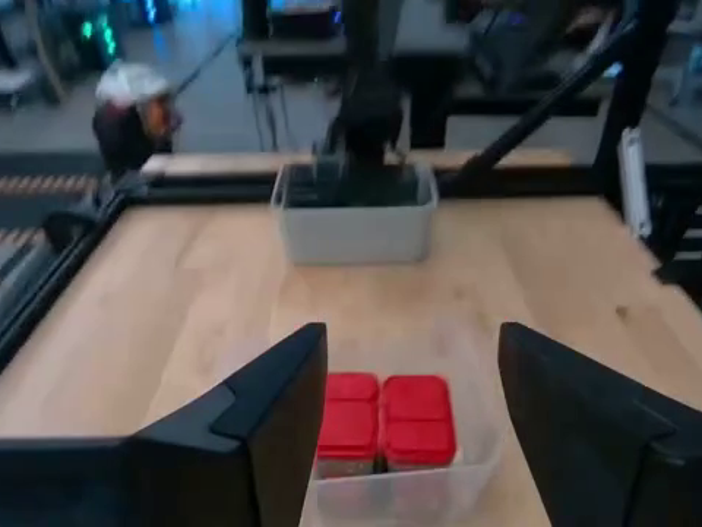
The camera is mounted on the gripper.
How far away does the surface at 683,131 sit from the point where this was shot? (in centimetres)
310.2

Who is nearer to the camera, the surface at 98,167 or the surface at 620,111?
surface at 620,111

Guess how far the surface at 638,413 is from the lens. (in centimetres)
6.2

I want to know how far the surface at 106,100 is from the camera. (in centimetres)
255.9

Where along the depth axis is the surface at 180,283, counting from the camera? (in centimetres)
57.6

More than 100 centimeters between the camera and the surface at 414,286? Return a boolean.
False

